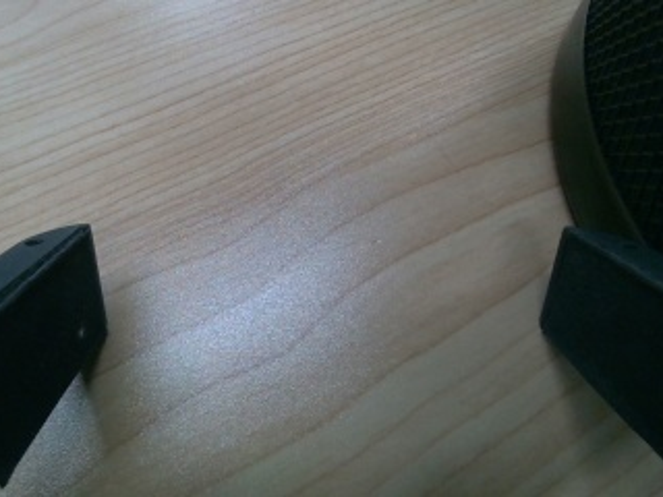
Would the spot at x=645, y=435 be farther from the viewpoint than the spot at x=344, y=355? (yes/no)
No

Would the spot at x=369, y=375 be farther from the viewpoint than the spot at x=5, y=278? (yes/no)
Yes

Would the spot at x=187, y=462 be farther from the viewpoint than the spot at x=73, y=42? (yes/no)
No

Estimate the real-world distance between the spot at x=5, y=278 and the spot at x=363, y=344. Round it.
Approximately 6 centimetres

